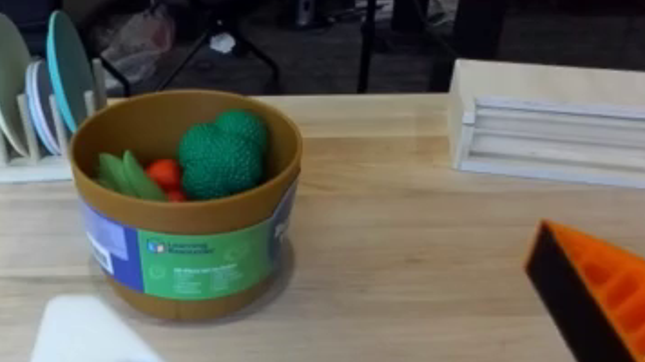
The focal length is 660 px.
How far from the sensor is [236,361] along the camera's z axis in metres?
0.376

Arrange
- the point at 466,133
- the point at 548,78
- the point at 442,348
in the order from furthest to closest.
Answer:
the point at 548,78, the point at 466,133, the point at 442,348

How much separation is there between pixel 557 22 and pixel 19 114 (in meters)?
3.231

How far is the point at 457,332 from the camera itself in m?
0.413

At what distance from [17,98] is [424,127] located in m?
0.359

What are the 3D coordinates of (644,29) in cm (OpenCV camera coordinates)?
(144.8, -68.4, 330.8)

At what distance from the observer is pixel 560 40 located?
3.157 metres

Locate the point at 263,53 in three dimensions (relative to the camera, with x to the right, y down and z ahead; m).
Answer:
(-0.257, -0.546, 2.850)

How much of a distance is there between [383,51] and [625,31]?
1.114m

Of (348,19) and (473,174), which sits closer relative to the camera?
(473,174)

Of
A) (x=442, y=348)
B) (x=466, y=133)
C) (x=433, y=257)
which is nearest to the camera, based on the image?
(x=442, y=348)

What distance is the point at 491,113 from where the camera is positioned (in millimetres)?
572

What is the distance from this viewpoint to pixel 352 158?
578 millimetres

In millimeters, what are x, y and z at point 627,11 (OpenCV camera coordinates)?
(1465, -819, 3523)

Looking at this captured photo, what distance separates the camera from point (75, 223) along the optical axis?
0.473 meters

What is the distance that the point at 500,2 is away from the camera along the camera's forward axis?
1611 millimetres

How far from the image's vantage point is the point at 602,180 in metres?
0.566

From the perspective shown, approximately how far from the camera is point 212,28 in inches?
114.61

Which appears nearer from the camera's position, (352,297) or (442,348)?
(442,348)

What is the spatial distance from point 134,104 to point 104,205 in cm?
10.6

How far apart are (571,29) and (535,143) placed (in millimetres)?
2935

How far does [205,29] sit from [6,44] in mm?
2644
